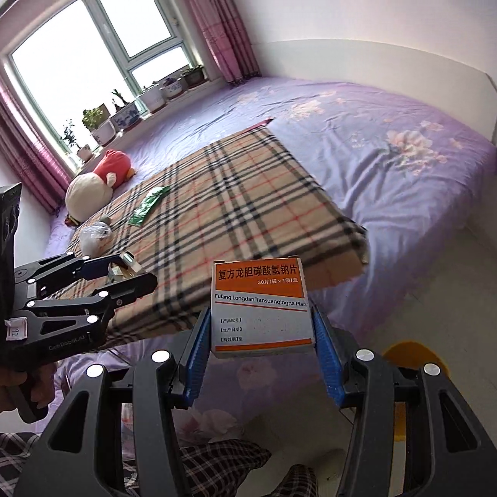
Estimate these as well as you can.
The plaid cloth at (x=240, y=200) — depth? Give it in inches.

By my estimate, the plaid cloth at (x=240, y=200) is 11.3 inches from the camera.

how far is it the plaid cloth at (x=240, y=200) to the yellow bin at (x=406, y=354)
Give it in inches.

The distance from the plaid cloth at (x=240, y=200) to the yellow bin at (x=406, y=354) is 21.1 inches.

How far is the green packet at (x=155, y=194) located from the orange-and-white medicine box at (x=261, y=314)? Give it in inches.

Between the green packet at (x=155, y=194) and the orange-and-white medicine box at (x=261, y=314), the distance is 14.0 inches.

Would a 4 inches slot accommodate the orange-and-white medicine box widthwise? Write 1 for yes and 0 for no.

1

